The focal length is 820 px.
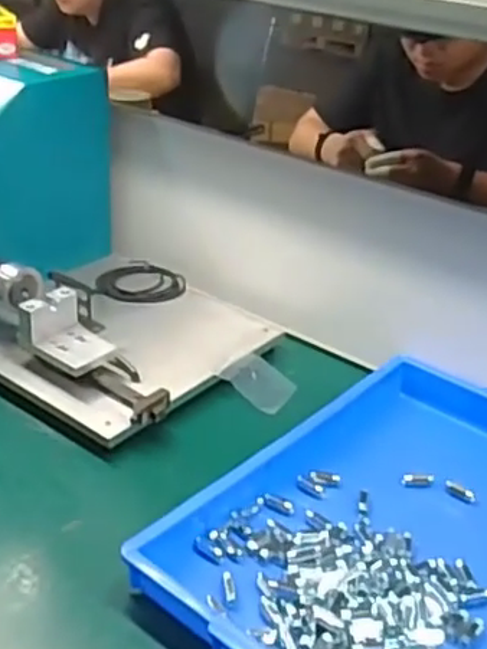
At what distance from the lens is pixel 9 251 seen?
1.019 meters

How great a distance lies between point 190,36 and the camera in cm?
221.9

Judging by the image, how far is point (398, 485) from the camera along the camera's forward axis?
0.785 metres

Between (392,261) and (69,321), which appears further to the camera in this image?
(392,261)

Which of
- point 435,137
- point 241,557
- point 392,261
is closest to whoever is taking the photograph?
point 241,557

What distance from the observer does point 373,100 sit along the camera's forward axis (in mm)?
1681

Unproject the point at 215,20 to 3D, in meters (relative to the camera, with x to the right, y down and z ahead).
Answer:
(-0.075, -0.811, 2.154)

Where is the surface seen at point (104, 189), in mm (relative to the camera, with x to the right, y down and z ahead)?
(-185, -181, 1083)

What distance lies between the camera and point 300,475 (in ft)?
2.527

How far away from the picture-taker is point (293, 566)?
26.57 inches

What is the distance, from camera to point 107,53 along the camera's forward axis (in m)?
2.100

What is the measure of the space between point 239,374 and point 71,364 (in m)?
0.184

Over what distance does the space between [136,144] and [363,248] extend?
0.327 metres

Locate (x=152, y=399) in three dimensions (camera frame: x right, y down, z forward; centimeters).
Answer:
(-9.1, 7.4, 81.2)

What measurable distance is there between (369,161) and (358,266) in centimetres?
41.3

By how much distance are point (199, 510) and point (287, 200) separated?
1.557 feet

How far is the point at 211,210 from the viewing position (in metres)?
1.076

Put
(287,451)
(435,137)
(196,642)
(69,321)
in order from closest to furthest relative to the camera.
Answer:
(196,642)
(287,451)
(69,321)
(435,137)

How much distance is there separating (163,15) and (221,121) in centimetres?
35.6

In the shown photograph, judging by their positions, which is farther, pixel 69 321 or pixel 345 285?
pixel 345 285

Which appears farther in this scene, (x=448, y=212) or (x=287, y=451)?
(x=448, y=212)

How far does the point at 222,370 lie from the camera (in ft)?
2.939

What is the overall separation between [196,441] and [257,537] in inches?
6.40
